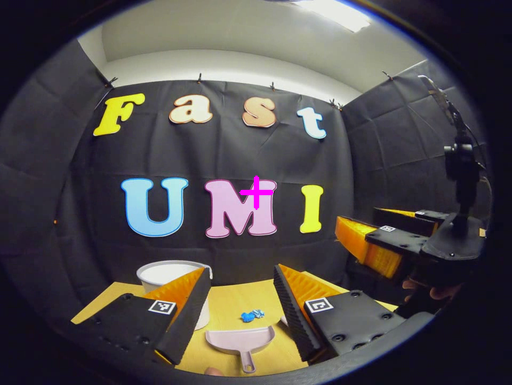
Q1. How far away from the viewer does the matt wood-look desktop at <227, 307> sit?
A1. Judging by eye, the matt wood-look desktop at <227, 307> is 47.6 cm from the camera.

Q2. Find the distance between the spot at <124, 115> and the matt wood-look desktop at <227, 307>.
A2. The distance of the spot at <124, 115> from the matt wood-look desktop at <227, 307> is about 109.3 cm.

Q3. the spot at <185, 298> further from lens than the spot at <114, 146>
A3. No

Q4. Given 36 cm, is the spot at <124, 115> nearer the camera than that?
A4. No

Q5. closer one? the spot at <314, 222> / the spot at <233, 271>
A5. Between the spot at <314, 222> and the spot at <233, 271>, the lens is nearest to the spot at <233, 271>.

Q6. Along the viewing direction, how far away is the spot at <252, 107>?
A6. The spot at <252, 107> has a depth from the camera of 79.4 cm.

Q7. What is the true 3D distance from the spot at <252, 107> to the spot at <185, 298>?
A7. The straight-line distance between the spot at <252, 107> and the spot at <185, 298> is 92.2 cm.

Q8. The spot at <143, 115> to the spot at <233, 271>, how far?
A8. The vector from the spot at <143, 115> to the spot at <233, 271> has a length of 95.0 cm.

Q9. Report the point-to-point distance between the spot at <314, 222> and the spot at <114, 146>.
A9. The direct distance between the spot at <314, 222> and the spot at <114, 146> works out to 107.0 cm.

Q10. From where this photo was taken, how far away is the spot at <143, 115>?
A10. Relative to the camera, the spot at <143, 115> sits at a depth of 63.3 cm.

